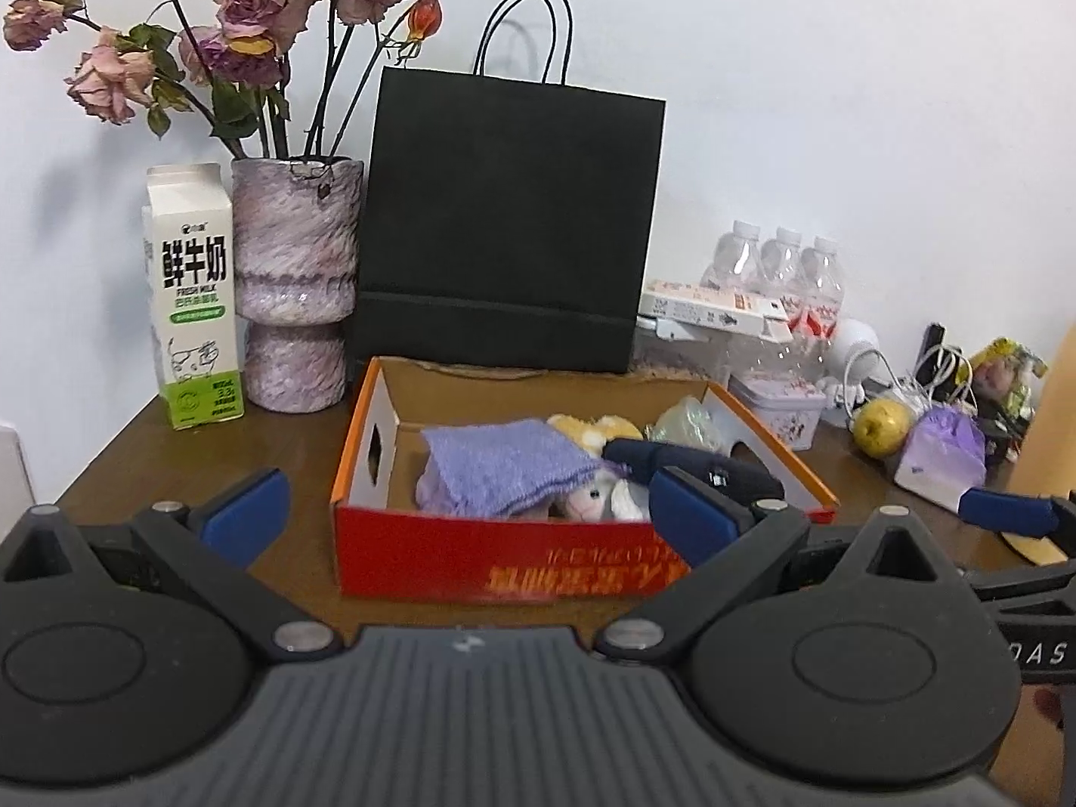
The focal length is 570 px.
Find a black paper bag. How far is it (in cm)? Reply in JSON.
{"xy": [504, 226], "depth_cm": 48.1}
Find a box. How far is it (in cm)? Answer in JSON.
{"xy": [395, 550], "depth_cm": 29.0}
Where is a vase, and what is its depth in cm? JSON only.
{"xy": [294, 212], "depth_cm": 45.0}
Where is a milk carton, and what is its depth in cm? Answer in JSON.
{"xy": [190, 216], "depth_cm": 41.7}
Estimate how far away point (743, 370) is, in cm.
58.1
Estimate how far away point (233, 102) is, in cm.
42.9
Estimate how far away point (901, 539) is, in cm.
7.3
